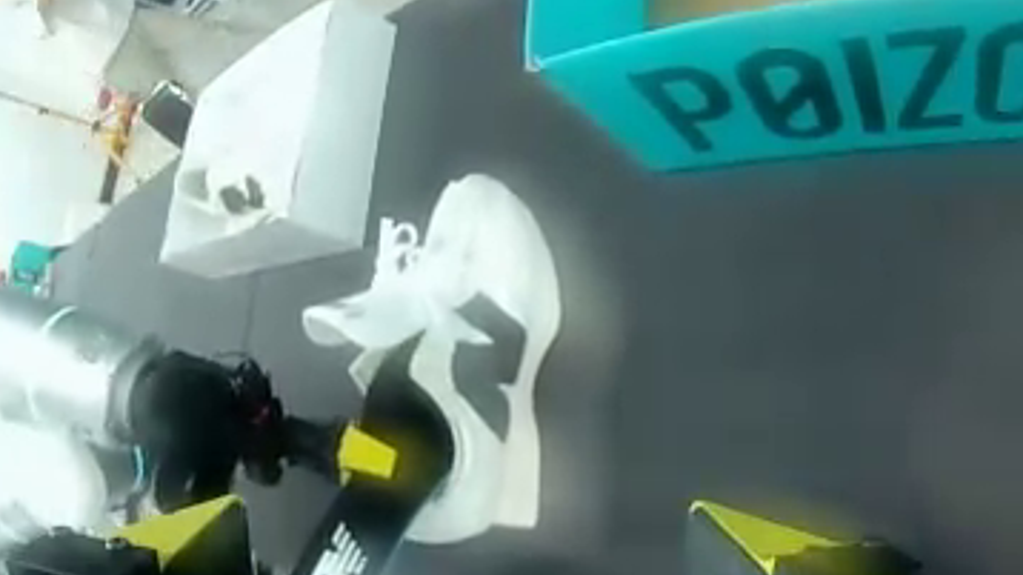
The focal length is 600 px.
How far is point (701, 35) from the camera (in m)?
0.258
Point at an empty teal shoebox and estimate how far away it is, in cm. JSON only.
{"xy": [878, 90], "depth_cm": 25.8}
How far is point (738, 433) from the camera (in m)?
0.352
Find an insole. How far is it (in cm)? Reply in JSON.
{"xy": [347, 559], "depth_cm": 35.1}
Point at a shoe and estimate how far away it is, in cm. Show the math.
Location: (478, 287)
Opposite edges: (407, 248), (539, 512)
Span in pixels = sqrt((539 - 407)^2 + (512 - 248)^2) = 295 px
True span: about 22.4 cm
Distance from the camera = focal length * true span / span in pixels = 600 * 22.4 / 295 = 45.6 cm
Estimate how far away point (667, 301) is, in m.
0.405
